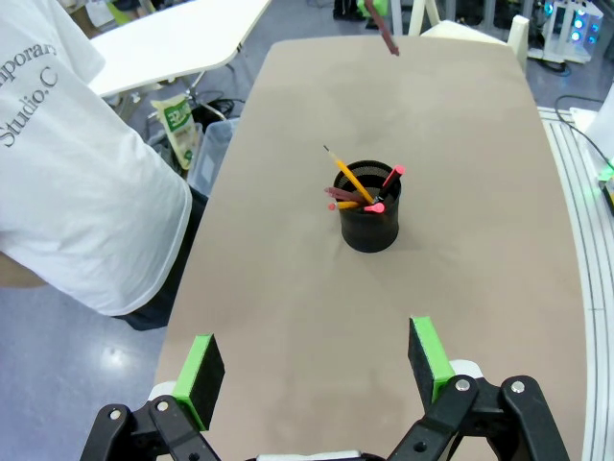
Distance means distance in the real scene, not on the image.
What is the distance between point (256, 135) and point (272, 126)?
1.43 inches

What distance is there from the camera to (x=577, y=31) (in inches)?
66.63

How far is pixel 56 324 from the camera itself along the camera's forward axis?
5.525 feet

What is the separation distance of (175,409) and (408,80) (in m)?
0.706

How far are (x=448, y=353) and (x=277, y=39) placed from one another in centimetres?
279.6

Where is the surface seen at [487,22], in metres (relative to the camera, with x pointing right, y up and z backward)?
(1.202, 1.445, -1.809)

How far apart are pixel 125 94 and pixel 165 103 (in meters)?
1.624

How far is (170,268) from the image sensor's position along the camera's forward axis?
0.652 meters

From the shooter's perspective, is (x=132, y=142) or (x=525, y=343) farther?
(x=132, y=142)

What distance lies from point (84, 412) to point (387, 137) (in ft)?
6.205

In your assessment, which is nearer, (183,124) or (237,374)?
(237,374)

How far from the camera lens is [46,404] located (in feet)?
4.729

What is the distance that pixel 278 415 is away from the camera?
1.309 ft

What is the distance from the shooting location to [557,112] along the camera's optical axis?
2.289 ft

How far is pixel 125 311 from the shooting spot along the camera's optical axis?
2.017 ft

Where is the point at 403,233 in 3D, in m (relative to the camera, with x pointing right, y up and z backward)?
(0.135, 0.005, -0.485)

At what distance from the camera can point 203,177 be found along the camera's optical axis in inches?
68.46

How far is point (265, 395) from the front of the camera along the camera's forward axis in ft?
1.359

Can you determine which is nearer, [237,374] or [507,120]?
[237,374]

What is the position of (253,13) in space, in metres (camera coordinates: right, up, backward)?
(-0.176, 0.710, -0.940)

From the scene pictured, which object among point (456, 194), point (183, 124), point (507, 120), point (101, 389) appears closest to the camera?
point (456, 194)

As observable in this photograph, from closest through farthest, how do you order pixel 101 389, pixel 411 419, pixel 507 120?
pixel 411 419 → pixel 507 120 → pixel 101 389

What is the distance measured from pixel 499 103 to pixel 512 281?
36.8 centimetres
